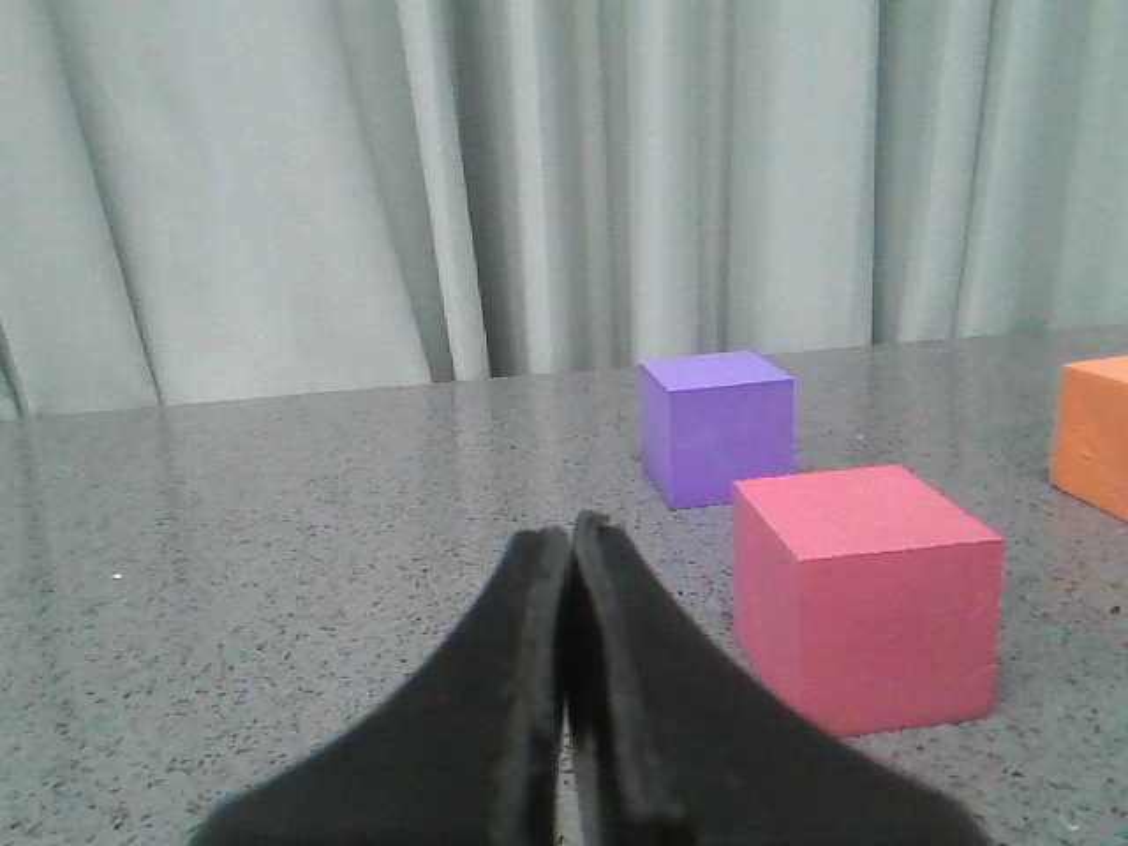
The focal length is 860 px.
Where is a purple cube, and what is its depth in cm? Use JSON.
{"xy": [718, 409], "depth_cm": 40.1}
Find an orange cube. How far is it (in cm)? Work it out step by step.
Pixel: (1090, 445)
Endpoints: (1089, 360), (1089, 503)
Apparent span = 503 - 360 = 143 px
Real span ≈ 6.4 cm
Depth = focal length * real span / apparent span = 860 * 6.4 / 143 = 38.5 cm
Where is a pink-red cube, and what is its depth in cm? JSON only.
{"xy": [868, 580], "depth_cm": 24.0}
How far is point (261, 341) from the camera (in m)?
0.642
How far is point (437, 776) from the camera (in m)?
0.062
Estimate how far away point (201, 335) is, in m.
0.639
